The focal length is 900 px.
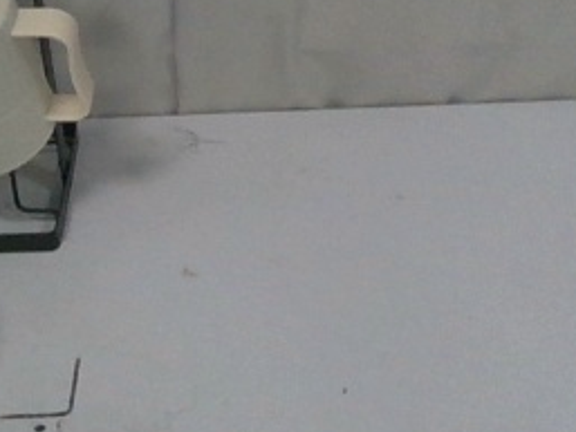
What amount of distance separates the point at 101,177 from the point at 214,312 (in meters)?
0.146

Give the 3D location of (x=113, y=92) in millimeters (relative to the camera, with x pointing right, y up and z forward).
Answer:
(-123, 87, 618)

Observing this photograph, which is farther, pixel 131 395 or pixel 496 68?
pixel 496 68

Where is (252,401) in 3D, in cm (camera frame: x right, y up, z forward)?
(-1.8, -8.7, 43.4)

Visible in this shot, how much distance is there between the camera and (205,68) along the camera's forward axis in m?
0.610

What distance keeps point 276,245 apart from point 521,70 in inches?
9.42

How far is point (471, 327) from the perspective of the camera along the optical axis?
1.569 ft

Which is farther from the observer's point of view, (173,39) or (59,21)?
(173,39)

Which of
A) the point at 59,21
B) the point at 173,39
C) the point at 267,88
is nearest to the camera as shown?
the point at 59,21

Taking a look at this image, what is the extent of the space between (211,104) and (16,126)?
202 mm

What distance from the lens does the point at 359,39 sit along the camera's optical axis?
0.608 m

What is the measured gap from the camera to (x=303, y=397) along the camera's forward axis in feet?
1.432

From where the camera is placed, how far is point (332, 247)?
0.528m

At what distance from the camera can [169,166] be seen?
590 millimetres

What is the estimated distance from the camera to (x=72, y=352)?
45.6cm

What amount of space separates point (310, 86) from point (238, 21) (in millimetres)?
78

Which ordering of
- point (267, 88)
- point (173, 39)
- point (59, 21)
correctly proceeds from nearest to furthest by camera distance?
point (59, 21) → point (173, 39) → point (267, 88)

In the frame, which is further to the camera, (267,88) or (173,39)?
(267,88)

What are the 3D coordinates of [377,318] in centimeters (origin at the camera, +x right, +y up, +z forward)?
(4.6, -5.3, 48.2)

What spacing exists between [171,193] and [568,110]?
296mm

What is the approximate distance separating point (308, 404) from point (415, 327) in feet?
0.253

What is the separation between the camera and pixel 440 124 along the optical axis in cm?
63.9

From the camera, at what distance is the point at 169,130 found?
0.626 meters
